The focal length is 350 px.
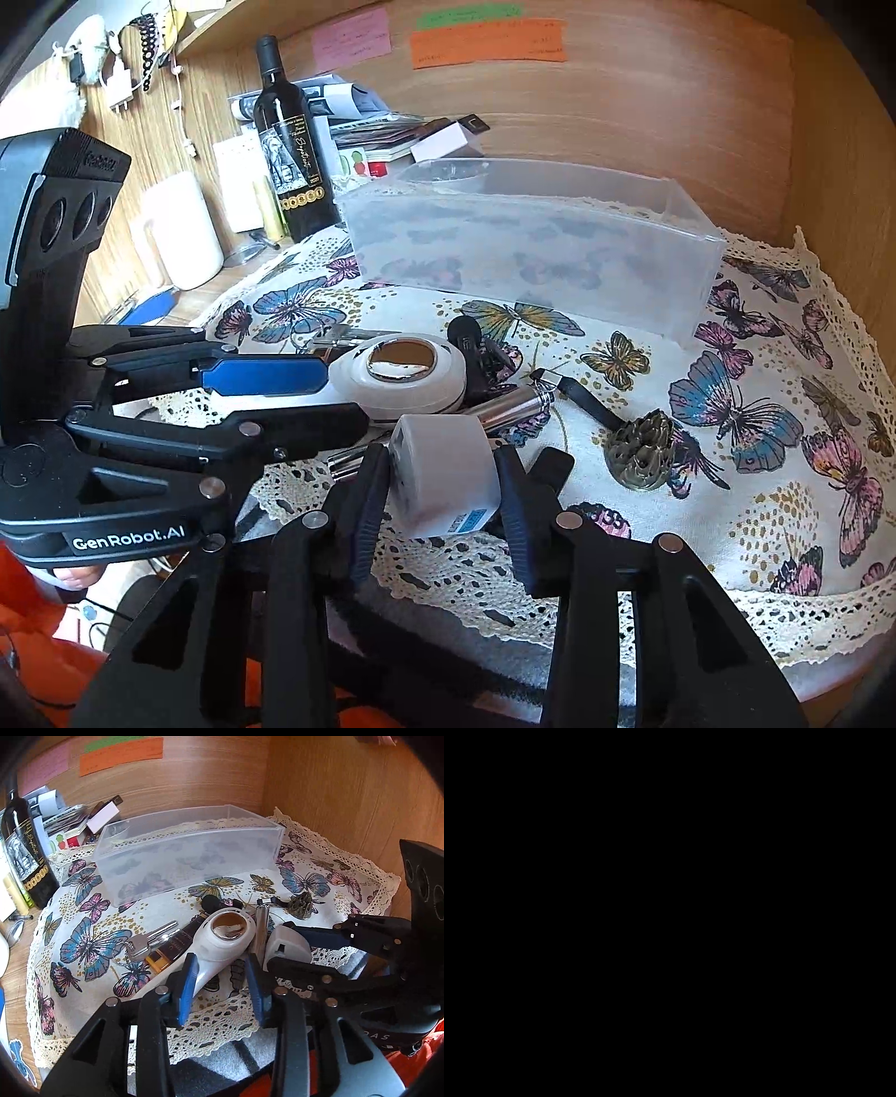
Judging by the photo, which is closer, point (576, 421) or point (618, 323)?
point (576, 421)

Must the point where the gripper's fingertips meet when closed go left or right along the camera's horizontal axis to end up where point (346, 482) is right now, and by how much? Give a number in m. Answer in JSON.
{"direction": "left", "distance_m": 0.028}

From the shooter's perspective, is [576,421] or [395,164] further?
[395,164]

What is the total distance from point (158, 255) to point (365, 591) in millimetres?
444

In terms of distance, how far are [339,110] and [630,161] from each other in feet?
1.208

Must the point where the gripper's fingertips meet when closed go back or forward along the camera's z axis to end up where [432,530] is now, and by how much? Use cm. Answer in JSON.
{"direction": "back", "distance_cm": 2.7}

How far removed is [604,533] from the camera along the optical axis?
0.068m

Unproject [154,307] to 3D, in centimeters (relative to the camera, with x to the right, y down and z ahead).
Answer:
(-34.5, -7.7, 30.7)

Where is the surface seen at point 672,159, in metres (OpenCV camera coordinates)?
(0.288, -0.262, 0.295)

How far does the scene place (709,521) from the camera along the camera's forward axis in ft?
0.320

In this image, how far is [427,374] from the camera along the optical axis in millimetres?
143

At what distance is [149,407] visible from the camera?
18.4 cm

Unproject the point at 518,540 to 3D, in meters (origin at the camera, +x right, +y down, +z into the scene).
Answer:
(0.020, 0.041, 0.076)

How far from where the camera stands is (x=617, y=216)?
15.2 centimetres

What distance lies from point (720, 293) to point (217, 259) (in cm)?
56.1

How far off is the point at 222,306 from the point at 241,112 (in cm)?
33.4

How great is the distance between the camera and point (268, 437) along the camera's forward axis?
0.318ft

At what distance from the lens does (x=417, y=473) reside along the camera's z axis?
0.319 feet

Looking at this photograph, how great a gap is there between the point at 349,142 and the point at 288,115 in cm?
9.0

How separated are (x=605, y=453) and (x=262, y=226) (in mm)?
523

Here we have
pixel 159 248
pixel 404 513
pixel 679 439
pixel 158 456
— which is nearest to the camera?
pixel 158 456

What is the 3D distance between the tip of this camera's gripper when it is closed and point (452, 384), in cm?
3.4

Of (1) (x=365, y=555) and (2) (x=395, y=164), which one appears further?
(2) (x=395, y=164)

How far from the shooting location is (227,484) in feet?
0.245

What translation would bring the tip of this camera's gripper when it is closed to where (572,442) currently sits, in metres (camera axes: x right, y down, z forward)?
(0.057, -0.005, 0.013)

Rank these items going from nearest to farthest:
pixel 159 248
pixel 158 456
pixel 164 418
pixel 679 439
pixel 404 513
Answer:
1. pixel 158 456
2. pixel 404 513
3. pixel 679 439
4. pixel 164 418
5. pixel 159 248

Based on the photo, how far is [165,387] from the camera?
0.371 feet
